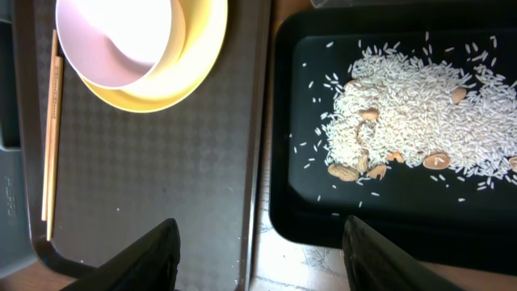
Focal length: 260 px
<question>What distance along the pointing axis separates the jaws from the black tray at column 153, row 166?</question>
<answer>18 centimetres</answer>
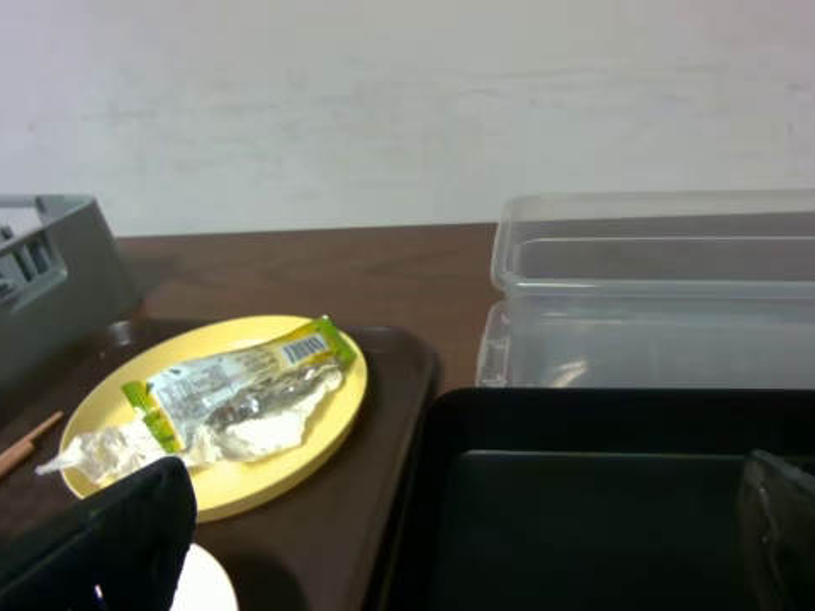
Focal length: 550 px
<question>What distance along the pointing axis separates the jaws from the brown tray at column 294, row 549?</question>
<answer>13 centimetres</answer>
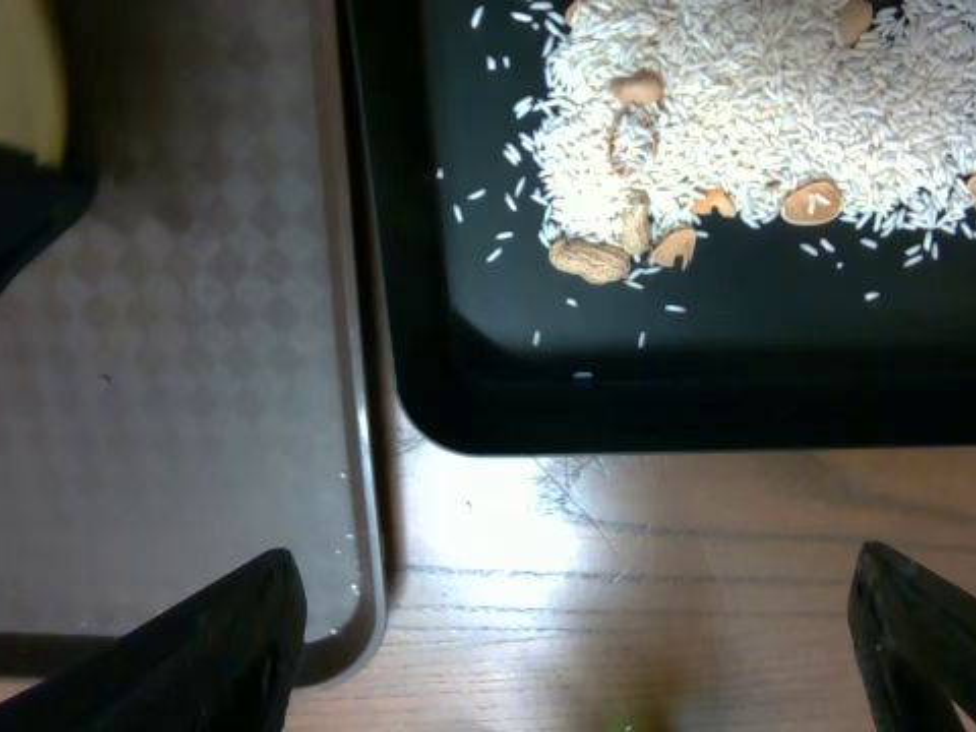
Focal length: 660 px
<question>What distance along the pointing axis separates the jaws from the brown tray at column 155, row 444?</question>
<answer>15 centimetres</answer>
